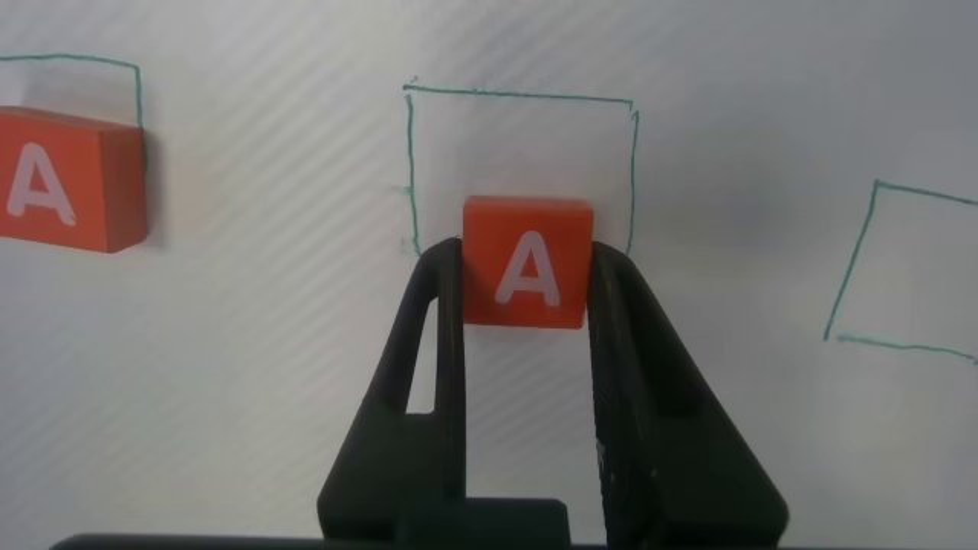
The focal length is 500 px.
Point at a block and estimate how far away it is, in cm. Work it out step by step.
Location: (72, 167)
Edges: (74, 116), (74, 246)
Apparent span = 246 - 116 = 130 px
Physical span: about 3.0 cm
Distance from the camera = focal length * physical span / apparent span = 500 * 3.0 / 130 = 11.5 cm
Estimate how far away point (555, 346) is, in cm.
14.5
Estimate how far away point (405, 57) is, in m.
0.119
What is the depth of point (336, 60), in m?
0.120
